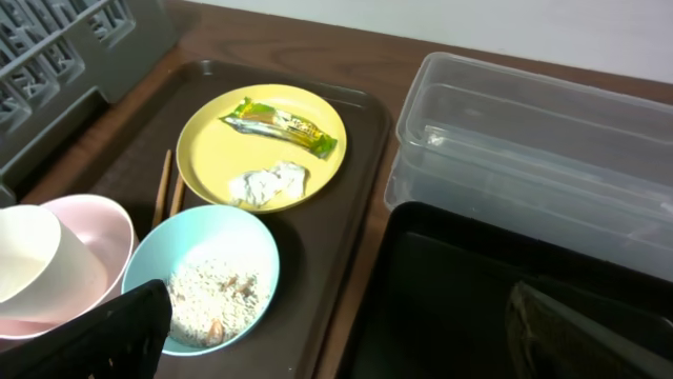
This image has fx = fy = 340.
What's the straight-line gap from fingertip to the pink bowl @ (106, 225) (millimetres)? ~301 mm
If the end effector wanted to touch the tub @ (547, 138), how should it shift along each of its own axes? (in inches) 8.8 in right, 1.2 in down and 10.8 in forward
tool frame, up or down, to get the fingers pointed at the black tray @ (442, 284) down
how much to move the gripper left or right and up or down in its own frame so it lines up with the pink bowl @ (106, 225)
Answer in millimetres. 210 mm left and 90 mm down
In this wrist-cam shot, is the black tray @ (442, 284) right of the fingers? yes
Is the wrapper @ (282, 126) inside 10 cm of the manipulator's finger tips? no
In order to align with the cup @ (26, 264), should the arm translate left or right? left
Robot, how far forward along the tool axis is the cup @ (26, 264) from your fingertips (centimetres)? ~13.8 cm
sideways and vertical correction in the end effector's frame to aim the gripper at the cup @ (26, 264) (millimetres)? 236 mm left and 90 mm down
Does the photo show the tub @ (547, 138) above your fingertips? yes
